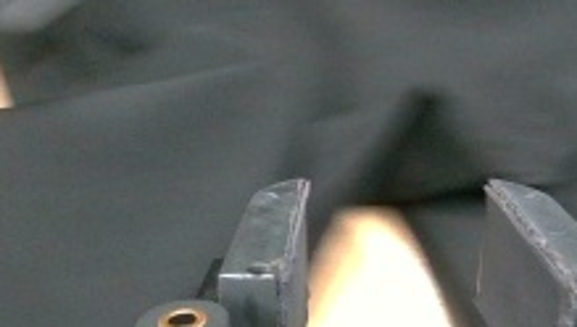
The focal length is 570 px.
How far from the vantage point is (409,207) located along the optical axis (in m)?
0.178

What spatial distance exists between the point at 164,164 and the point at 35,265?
50 millimetres

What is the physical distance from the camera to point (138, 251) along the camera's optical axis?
180 mm

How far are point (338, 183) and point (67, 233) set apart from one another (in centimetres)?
8.7

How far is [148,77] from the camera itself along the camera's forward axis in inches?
8.63

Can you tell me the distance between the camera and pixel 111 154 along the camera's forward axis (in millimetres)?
202

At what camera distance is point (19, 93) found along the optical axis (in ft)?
0.727

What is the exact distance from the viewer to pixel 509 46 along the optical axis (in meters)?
0.200

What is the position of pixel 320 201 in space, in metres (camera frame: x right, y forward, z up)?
(0.010, 0.177, -0.012)

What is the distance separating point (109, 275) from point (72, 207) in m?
0.030

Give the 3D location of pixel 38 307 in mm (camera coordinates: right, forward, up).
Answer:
(-73, 173, -42)

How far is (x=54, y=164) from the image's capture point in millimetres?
203

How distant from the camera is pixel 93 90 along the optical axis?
21.9 cm

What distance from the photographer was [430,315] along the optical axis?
0.154 meters

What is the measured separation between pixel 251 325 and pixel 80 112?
0.158 meters

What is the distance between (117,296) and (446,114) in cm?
11.7

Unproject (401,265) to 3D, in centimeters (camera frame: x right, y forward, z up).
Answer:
(3.3, 16.4, -3.0)
